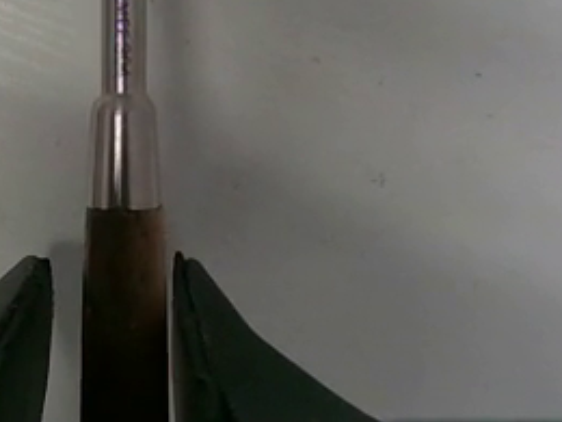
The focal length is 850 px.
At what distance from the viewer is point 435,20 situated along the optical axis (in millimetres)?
138

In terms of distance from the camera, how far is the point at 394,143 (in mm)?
147

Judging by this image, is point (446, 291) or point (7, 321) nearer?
point (7, 321)

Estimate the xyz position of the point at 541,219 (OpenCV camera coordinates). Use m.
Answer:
(0.045, 0.001, 0.156)

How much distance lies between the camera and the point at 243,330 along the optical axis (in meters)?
0.11

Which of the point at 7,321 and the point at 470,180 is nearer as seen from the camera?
the point at 7,321

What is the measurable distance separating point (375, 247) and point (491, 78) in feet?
0.12

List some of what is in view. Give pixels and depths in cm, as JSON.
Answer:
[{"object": "cake server", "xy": [124, 366], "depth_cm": 13.2}]

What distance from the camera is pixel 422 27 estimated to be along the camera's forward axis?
5.44 inches

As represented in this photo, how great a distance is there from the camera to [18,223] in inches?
5.75

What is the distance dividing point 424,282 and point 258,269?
1.19 inches

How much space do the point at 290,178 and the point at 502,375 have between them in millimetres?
59

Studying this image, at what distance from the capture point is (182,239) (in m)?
0.15

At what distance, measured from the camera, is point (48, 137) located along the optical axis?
140 mm

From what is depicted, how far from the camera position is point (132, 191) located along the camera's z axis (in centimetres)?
13.5

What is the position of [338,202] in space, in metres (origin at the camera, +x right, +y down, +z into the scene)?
(0.009, -0.002, 0.151)

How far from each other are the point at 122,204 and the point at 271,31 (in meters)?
0.04

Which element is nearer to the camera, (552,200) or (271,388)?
(271,388)
